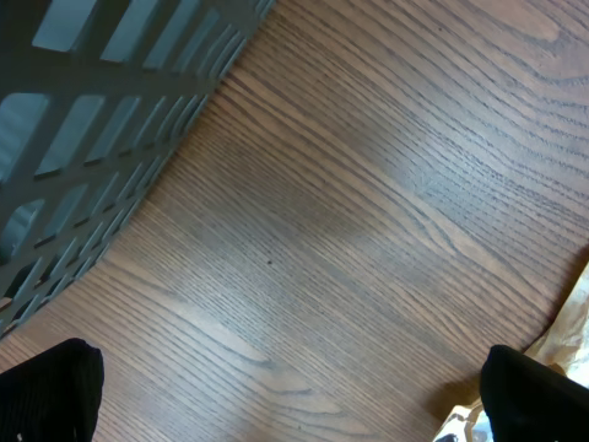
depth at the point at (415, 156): 25.5 centimetres
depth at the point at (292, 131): 26.1 centimetres
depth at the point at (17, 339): 33.4 centimetres
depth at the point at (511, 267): 26.3 centimetres
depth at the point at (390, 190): 26.2 centimetres
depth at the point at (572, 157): 24.3 centimetres
